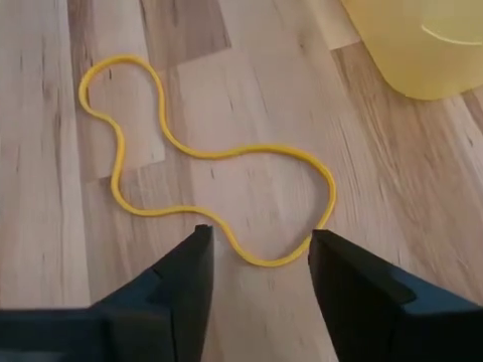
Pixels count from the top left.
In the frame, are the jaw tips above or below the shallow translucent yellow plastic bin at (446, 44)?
below
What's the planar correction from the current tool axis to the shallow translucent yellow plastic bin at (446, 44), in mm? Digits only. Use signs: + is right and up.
54, 60
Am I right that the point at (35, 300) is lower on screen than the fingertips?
yes
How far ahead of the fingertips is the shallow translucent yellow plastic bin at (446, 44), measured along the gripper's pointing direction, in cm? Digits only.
1.1
